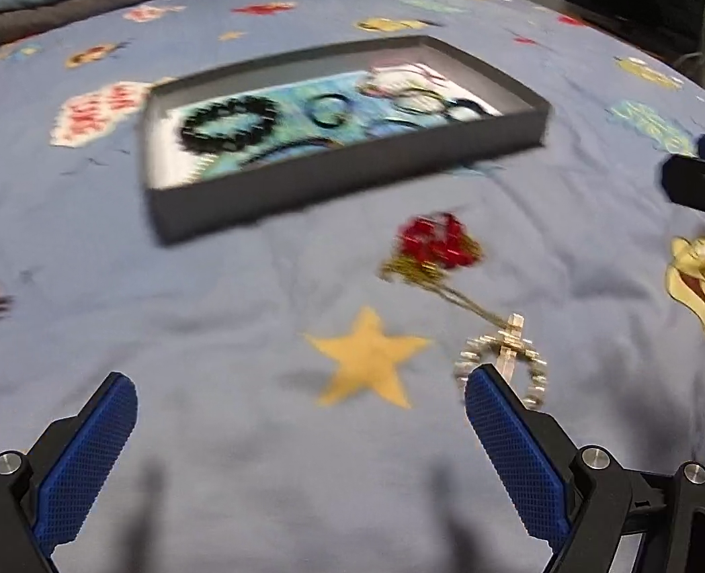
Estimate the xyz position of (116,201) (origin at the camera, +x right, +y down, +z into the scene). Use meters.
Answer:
(-0.158, -0.056, 0.241)

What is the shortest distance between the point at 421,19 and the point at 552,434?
2.305 feet

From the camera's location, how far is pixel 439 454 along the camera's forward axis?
0.476 ft

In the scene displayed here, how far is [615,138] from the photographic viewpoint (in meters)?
0.318

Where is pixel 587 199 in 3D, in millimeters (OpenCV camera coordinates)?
(158, -54, 240)

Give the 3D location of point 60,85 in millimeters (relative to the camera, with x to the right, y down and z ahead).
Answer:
(-391, -272, 409)

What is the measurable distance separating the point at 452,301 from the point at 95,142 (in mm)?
317

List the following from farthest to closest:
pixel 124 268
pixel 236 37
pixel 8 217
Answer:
pixel 236 37 > pixel 8 217 > pixel 124 268

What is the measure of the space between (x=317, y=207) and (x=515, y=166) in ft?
0.478

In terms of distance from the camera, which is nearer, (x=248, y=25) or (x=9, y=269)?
(x=9, y=269)

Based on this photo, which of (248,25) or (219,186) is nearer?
(219,186)

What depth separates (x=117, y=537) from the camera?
0.108 metres

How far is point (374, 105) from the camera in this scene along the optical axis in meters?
0.334

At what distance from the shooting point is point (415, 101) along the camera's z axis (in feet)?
1.115

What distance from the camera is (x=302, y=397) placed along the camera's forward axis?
157mm

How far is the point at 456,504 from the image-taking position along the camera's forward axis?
13.2cm

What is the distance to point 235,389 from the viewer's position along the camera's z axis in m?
0.155

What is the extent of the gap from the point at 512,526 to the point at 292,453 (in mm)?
87

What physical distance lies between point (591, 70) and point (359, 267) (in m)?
0.523

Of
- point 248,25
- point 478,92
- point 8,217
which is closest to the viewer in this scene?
point 8,217

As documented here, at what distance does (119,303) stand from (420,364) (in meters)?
0.144

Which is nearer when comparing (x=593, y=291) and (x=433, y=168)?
(x=593, y=291)

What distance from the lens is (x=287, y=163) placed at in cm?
21.6
